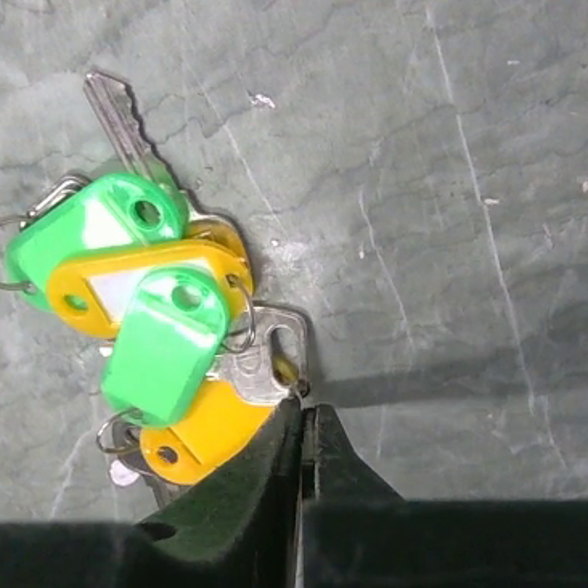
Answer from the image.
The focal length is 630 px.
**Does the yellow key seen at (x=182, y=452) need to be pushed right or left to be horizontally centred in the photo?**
Right.

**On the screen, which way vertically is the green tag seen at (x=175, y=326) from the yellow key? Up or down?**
Up.

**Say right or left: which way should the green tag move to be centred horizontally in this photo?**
Right.

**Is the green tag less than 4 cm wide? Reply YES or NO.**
YES.

